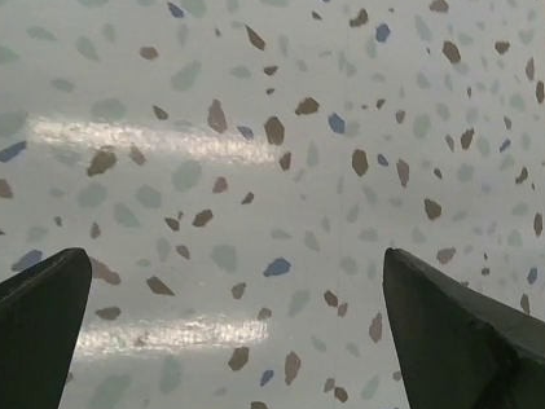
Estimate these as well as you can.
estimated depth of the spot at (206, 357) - 308 millimetres
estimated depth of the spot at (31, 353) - 110 millimetres
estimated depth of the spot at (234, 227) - 316 millimetres
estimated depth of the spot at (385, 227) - 371 millimetres
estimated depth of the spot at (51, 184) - 265 millimetres
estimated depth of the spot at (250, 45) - 318 millimetres
